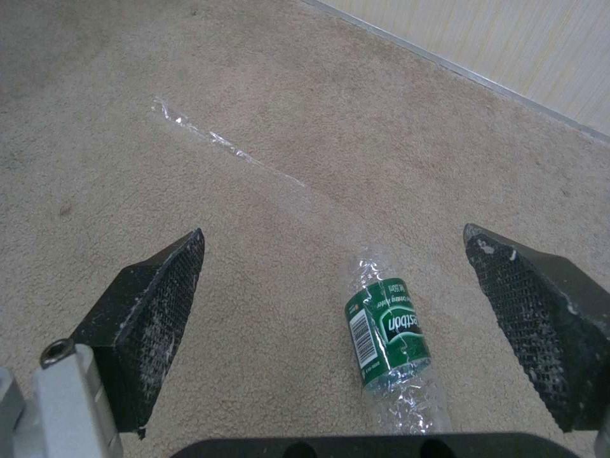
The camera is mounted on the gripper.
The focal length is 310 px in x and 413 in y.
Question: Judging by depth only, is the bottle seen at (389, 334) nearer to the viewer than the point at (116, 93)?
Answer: yes

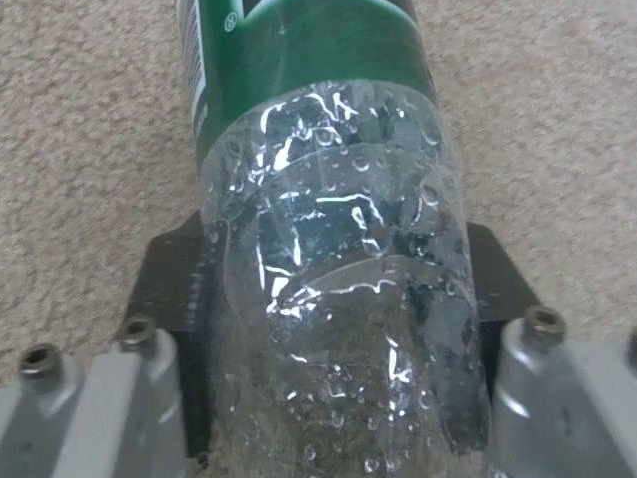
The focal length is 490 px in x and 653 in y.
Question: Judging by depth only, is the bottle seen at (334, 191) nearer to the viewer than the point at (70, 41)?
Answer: yes

